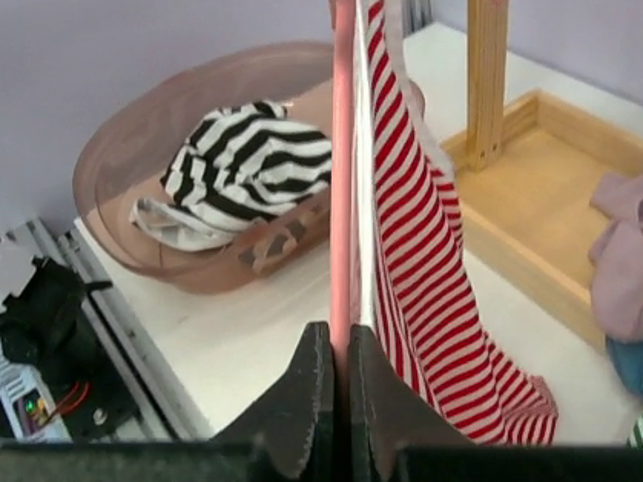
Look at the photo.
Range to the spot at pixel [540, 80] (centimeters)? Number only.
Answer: 90.0
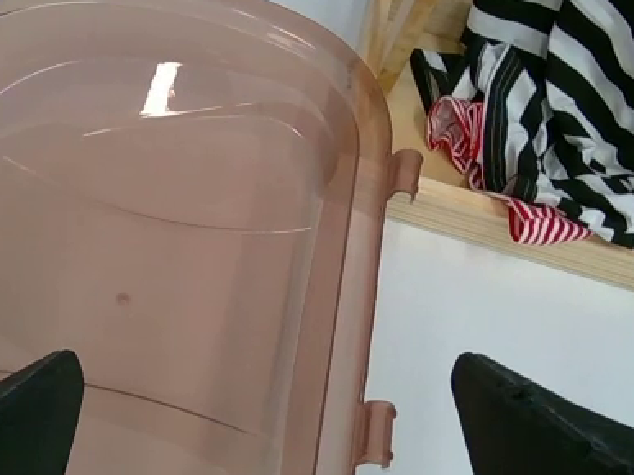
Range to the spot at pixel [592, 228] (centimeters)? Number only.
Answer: 51.2
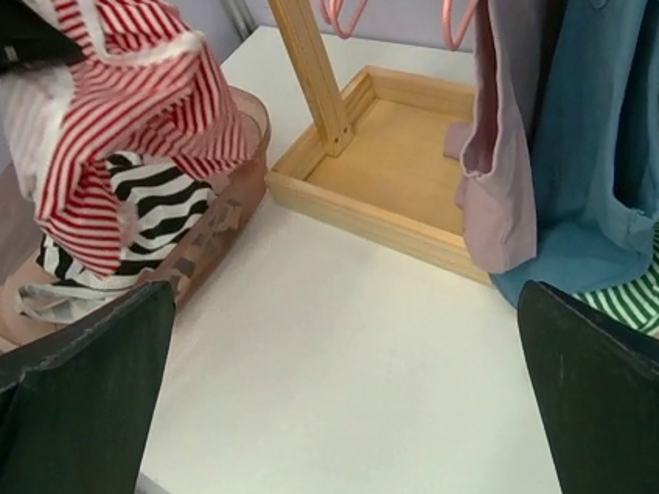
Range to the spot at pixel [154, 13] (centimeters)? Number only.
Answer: 53.3
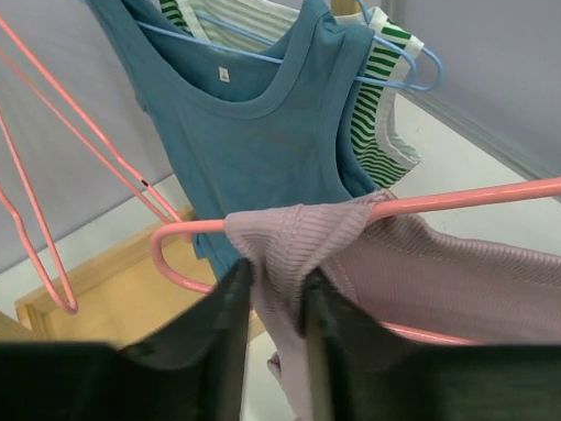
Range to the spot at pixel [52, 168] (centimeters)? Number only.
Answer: 67.4
